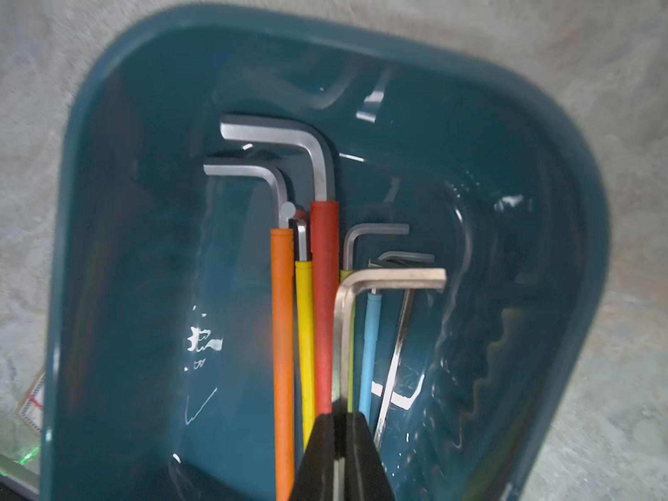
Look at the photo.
the point at (61, 115) distance from lens - 17.4 centimeters
the point at (254, 384) depth - 16.2 centimeters
the point at (309, 194) depth value - 13.8 centimeters
depth to the point at (26, 171) - 18.2 centimeters
